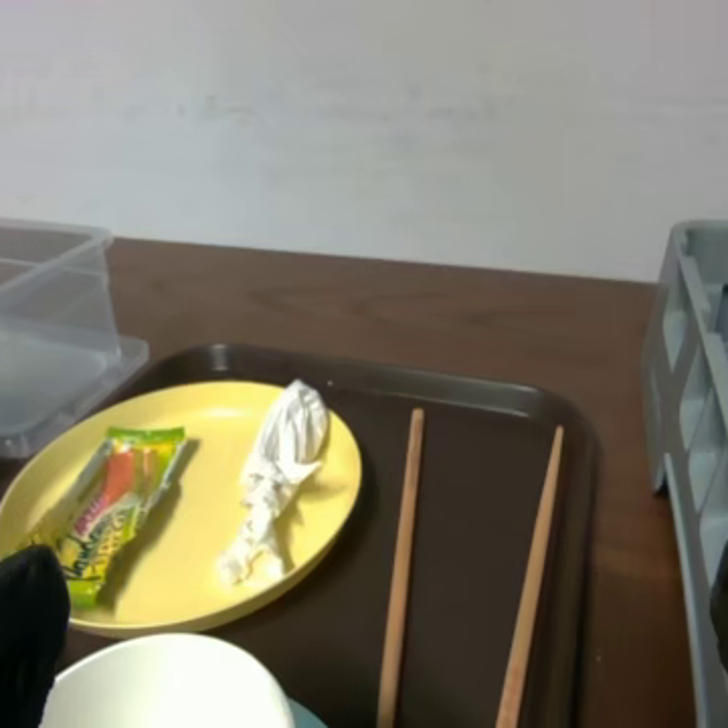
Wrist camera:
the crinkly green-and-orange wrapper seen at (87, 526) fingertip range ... 27.5 centimetres.
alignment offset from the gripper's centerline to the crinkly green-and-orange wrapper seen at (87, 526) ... 14.5 centimetres left, 13.9 centimetres down.
